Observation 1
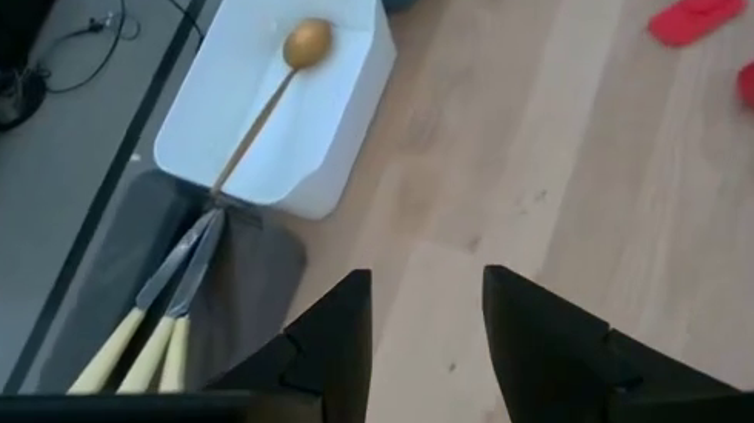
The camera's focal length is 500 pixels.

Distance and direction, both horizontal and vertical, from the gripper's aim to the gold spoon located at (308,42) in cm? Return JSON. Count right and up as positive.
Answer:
{"right_cm": -7.3, "up_cm": 3.3}
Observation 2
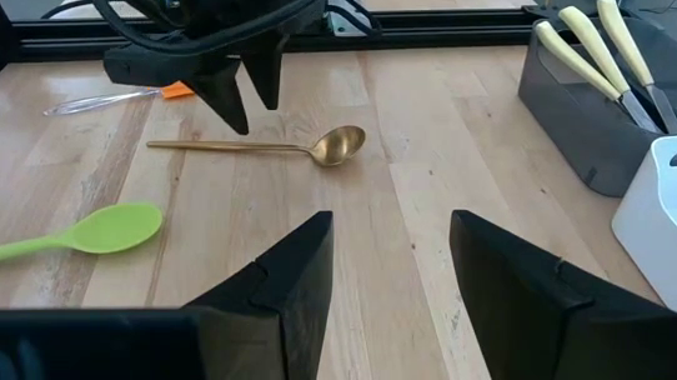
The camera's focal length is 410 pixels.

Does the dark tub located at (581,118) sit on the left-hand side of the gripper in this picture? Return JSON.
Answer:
{"answer": false}
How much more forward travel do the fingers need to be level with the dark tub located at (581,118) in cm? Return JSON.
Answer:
{"answer_cm": 25.5}
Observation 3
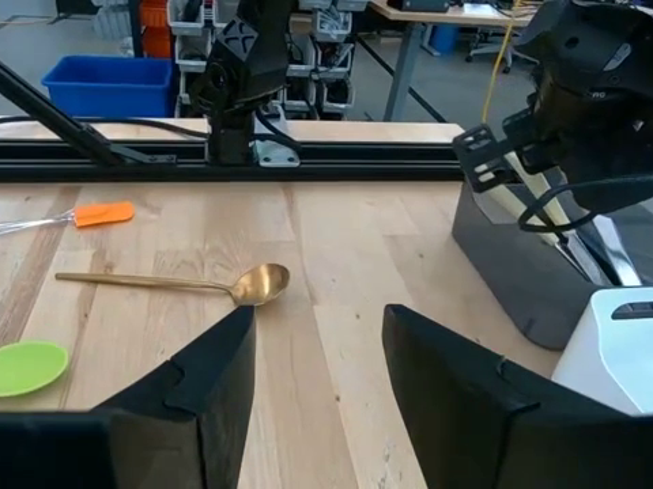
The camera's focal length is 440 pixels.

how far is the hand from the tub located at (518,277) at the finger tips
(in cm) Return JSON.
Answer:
{"answer_cm": 32.7}
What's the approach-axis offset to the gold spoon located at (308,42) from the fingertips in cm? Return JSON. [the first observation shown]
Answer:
{"answer_cm": 37.3}
